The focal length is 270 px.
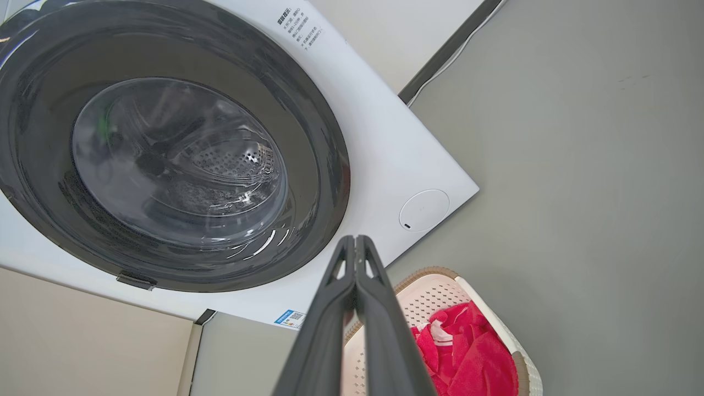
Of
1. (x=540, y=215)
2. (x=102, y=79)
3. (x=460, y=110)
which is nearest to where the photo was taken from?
(x=102, y=79)

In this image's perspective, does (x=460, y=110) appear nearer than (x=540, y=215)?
No

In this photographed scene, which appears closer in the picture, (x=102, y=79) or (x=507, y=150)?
(x=102, y=79)

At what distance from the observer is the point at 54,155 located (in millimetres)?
344

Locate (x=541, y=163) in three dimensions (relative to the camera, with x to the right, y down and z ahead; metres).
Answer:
(0.330, -0.099, 0.467)

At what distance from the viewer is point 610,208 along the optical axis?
35.7 centimetres

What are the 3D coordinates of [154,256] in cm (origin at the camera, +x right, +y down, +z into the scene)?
(-35.3, 6.4, 48.3)

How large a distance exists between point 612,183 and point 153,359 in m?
1.638

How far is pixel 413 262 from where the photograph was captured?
23.09 inches

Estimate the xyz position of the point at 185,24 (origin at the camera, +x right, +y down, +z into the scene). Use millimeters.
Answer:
(-180, -212, 286)

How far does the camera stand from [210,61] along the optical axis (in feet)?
1.037

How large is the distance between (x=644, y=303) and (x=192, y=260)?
2.168 ft

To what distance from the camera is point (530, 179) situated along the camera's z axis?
471mm

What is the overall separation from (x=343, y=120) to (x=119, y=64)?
0.275m

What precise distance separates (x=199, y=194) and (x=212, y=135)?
119mm

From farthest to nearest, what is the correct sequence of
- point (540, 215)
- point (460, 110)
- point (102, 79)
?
1. point (460, 110)
2. point (540, 215)
3. point (102, 79)

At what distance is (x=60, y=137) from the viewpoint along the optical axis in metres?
0.333

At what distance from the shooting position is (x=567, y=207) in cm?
40.2

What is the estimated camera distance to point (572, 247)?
0.373 meters

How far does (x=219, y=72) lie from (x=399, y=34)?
62.7 centimetres

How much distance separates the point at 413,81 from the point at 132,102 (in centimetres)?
74.4

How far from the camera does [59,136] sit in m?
0.331

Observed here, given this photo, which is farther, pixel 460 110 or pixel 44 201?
pixel 460 110
